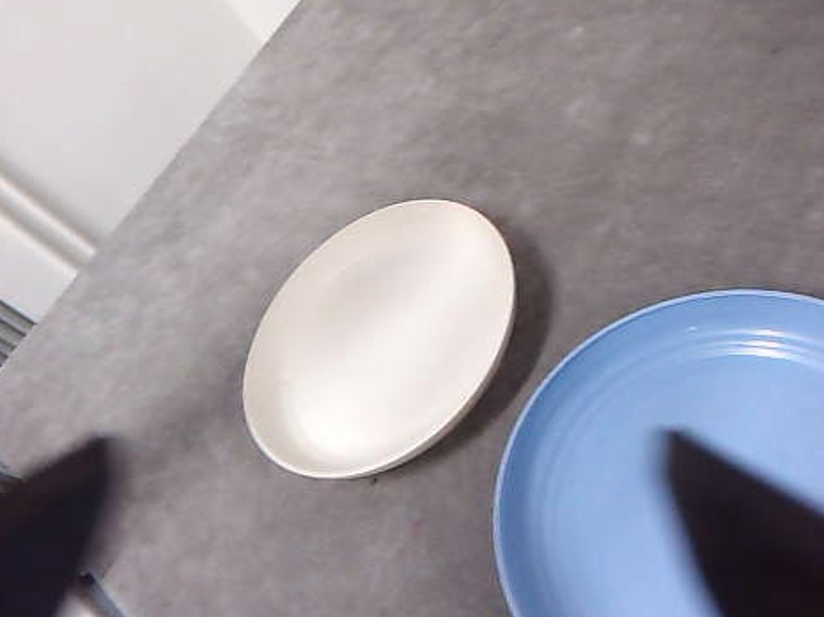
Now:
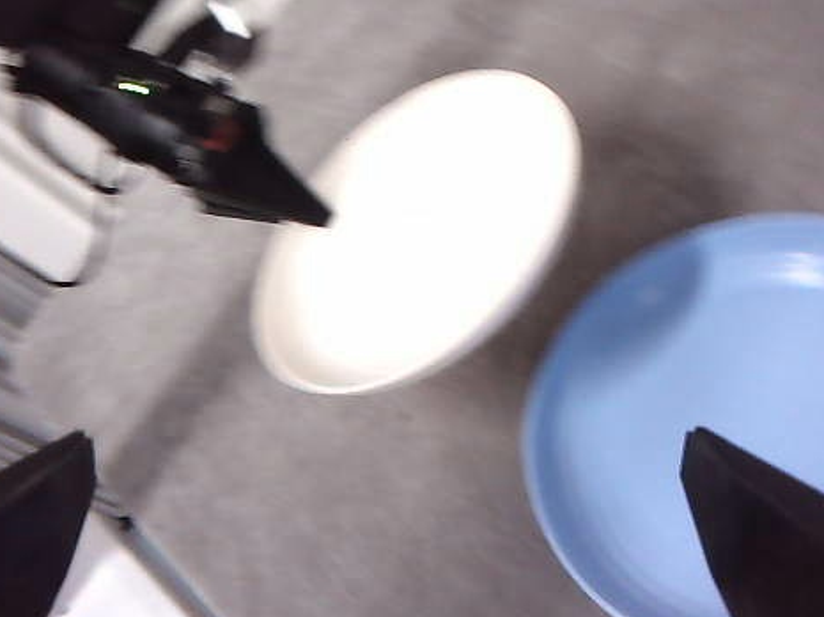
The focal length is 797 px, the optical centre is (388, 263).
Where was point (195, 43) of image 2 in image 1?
moved
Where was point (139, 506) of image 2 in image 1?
[101, 564]
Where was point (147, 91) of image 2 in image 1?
moved
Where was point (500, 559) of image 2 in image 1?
out of view
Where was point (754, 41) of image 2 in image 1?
[718, 109]
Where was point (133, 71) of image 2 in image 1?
moved
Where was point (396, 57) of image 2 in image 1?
[370, 110]
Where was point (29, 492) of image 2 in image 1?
on the gripper
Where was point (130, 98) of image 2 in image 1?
moved
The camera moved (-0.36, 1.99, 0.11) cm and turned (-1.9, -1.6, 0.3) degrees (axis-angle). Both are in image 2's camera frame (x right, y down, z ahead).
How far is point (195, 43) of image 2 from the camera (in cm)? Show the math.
Same point in image 1: it moved, so can't triangulate
Depth ~ 41.8 cm
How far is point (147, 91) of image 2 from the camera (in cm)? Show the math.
Same point in image 1: it moved, so can't triangulate
Depth ~ 39.0 cm
